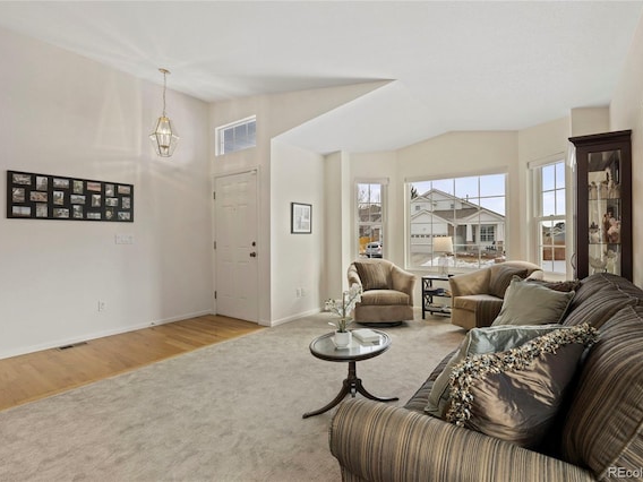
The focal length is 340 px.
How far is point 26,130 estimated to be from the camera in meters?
3.50

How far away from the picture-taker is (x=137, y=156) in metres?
4.41

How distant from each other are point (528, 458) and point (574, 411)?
21 cm

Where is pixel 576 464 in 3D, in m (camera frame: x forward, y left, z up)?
(0.88, -0.66, -0.58)

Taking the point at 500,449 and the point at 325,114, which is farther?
the point at 325,114

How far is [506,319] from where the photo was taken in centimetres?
222

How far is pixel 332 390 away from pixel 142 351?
2.18 meters

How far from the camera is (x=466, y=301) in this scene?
4.04 metres

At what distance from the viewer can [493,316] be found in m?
3.72

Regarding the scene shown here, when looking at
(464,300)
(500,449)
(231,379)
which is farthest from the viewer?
(464,300)

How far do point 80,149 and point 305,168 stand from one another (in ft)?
9.30

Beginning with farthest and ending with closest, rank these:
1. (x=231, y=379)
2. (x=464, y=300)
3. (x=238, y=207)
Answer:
(x=238, y=207) → (x=464, y=300) → (x=231, y=379)

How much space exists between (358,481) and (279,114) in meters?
4.25

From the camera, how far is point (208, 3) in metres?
2.65

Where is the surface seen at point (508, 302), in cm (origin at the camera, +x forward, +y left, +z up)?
(238, -132, -43)

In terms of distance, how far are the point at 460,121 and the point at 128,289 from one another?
499cm

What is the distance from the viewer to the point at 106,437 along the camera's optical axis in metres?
1.99

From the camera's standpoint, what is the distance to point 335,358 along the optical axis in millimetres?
2114

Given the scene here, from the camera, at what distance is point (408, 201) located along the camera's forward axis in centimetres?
570

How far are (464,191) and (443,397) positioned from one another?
4697 mm

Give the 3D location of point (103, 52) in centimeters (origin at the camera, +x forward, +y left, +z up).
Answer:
(371, 241, 208)

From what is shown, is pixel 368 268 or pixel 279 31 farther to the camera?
pixel 368 268

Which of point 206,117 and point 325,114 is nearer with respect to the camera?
point 325,114
